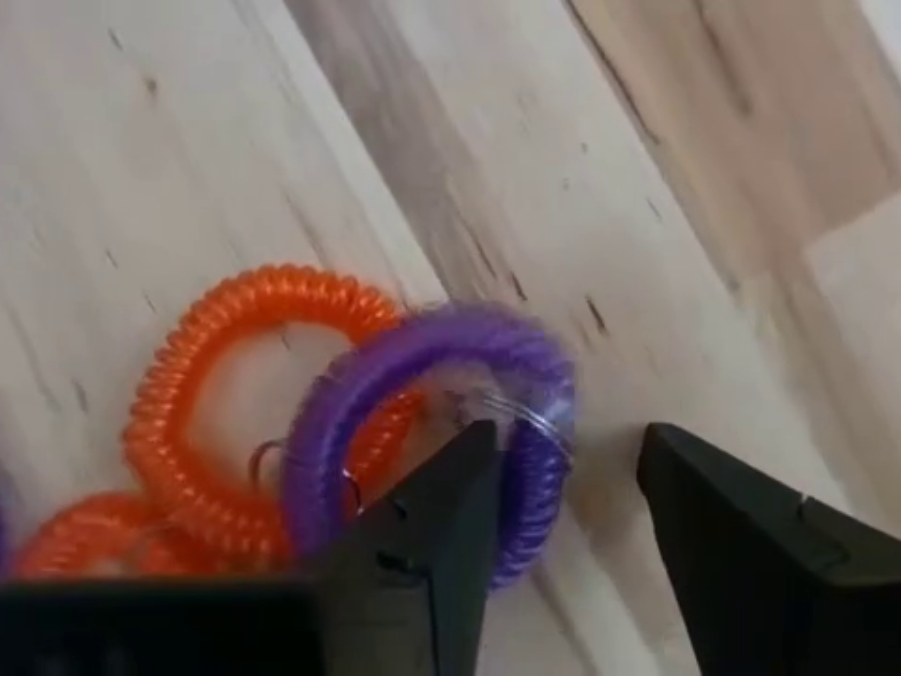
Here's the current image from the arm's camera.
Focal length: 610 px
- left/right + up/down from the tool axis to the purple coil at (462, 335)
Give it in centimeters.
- 2.0 cm left and 2.2 cm up
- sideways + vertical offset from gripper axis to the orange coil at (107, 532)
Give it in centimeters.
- 8.1 cm left and 1.1 cm down
